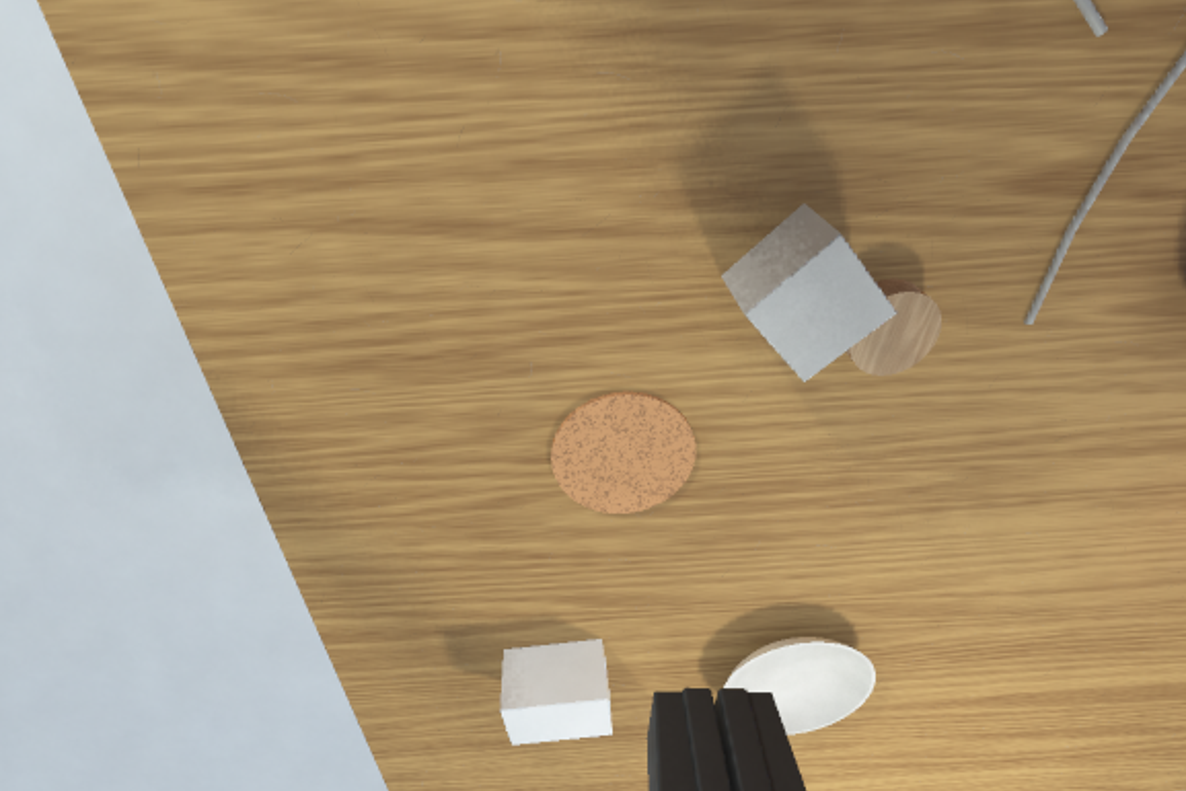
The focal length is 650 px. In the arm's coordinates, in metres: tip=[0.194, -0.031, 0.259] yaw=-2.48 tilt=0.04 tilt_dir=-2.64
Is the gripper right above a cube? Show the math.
Cube: pixel (808, 292)
Where the gripper would land: (600, 236)
Offset right in the image ≈ 0.098 m
Offset up in the image ≈ -0.009 m
Image right, in the arm's axes = (cos(yaw), sin(yaw)) = (cos(-2.48), sin(-2.48)) = (-0.789, -0.614)
Image up, in the arm's axes = (-sin(yaw), cos(yaw)) = (0.614, -0.789)
Move = offset right × image right + offset up × image up = 0.098 × (-0.789, -0.614) + (-0.009) × (0.614, -0.789) = (-0.083, -0.053) m
Target = tip + move = (0.194, -0.031) + (-0.083, -0.053) = (0.111, -0.084) m
Distance to move = √((-0.083)² + (-0.053)²) = 0.098 m
Lined up (within 0.02 m)? 0.098 ≥ 0.02, so no
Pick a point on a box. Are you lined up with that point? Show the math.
Box: pixel (556, 693)
Where the gripper would land: (600, 236)
Offset right in the image ≈ -0.023 m
Offset up in the image ≈ -0.336 m
Image right, in the arm's axes = (cos(yaw), sin(yaw)) = (cos(-2.48), sin(-2.48)) = (-0.789, -0.614)
Image up, in the arm's axes = (-sin(yaw), cos(yaw)) = (0.614, -0.789)
Move = offset right × image right + offset up × image up = -0.023 × (-0.789, -0.614) + (-0.336) × (0.614, -0.789) = (-0.188, 0.279) m
Target = tip + move = (0.194, -0.031) + (-0.188, 0.279) = (0.006, 0.248) m
Distance to move = √((-0.188)² + 0.279²) = 0.336 m
Lined up (within 0.02 m)? 0.336 ≥ 0.02, so no
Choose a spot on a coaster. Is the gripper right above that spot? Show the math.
Coaster: pixel (623, 453)
Where the gripper would land: (600, 236)
Offset right in the image ≈ 0.021 m
Offset up in the image ≈ -0.138 m
Image right, in the arm's axes = (cos(yaw), sin(yaw)) = (cos(-2.48), sin(-2.48)) = (-0.789, -0.614)
Image up, in the arm's axes = (-sin(yaw), cos(yaw)) = (0.614, -0.789)
Move = offset right × image right + offset up × image up = 0.021 × (-0.789, -0.614) + (-0.138) × (0.614, -0.789) = (-0.101, 0.096) m
Target = tip + move = (0.194, -0.031) + (-0.101, 0.096) = (0.093, 0.065) m
Distance to move = √((-0.101)² + 0.096²) = 0.139 m
Lined up (within 0.02 m)? 0.139 ≥ 0.02, so no
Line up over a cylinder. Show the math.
Cylinder: pixel (899, 331)
Where the gripper would land: (600, 236)
Offset right in the image ≈ 0.169 m
Offset up in the image ≈ -0.044 m
Image right, in the arm's axes = (cos(yaw), sin(yaw)) = (cos(-2.48), sin(-2.48)) = (-0.789, -0.614)
Image up, in the arm's axes = (-sin(yaw), cos(yaw)) = (0.614, -0.789)
Move = offset right × image right + offset up × image up = 0.169 × (-0.789, -0.614) + (-0.044) × (0.614, -0.789) = (-0.160, -0.069) m
Target = tip + move = (0.194, -0.031) + (-0.160, -0.069) = (0.034, -0.100) m
Distance to move = √((-0.160)² + (-0.069)²) = 0.174 m
Lined up before moving (within 0.02 m)? 0.174 ≥ 0.02, so no
